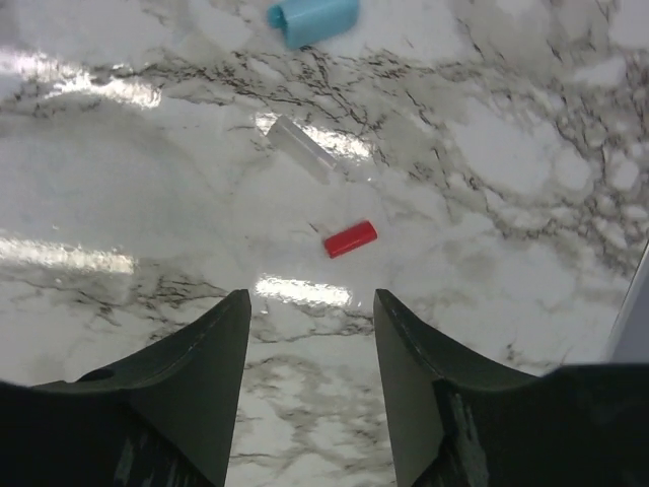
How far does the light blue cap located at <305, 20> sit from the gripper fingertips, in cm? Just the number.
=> 13.4
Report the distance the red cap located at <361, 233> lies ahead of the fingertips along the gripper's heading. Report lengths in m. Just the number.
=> 0.078
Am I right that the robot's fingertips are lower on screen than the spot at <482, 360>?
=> no
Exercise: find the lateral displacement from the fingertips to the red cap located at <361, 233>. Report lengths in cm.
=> right 2.7
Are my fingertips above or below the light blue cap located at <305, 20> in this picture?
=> below
